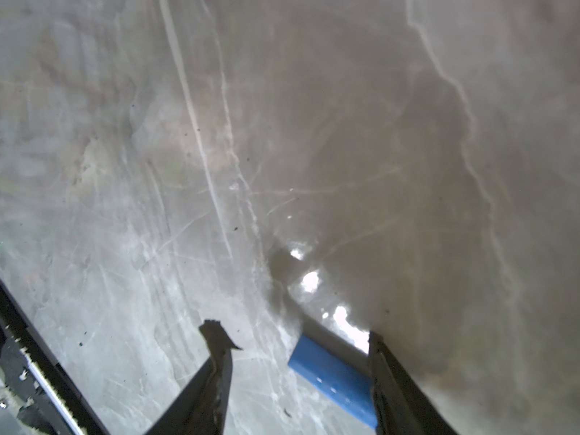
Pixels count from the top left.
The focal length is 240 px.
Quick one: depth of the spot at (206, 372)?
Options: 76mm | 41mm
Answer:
76mm
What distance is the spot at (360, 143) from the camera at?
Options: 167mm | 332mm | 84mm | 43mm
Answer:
84mm
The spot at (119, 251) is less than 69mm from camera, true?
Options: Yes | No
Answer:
No
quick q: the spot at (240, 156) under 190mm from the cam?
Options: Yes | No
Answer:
Yes
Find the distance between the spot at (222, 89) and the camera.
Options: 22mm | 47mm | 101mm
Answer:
101mm
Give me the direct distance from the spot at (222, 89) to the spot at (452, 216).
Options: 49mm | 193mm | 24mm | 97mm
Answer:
97mm
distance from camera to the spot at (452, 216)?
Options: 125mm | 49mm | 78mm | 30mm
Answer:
78mm
